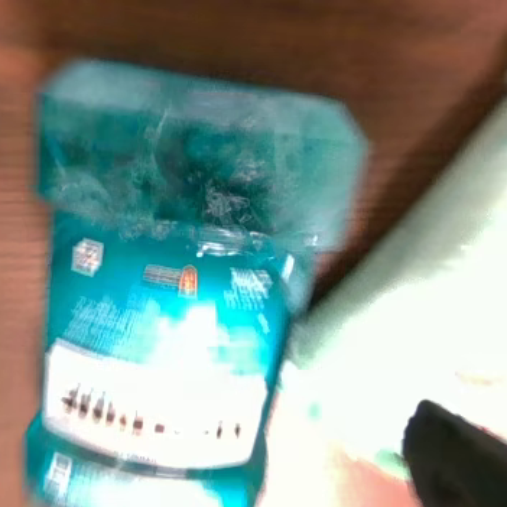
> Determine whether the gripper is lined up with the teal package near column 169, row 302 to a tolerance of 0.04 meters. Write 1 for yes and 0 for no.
1
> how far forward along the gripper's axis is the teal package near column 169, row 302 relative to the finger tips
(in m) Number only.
0.025
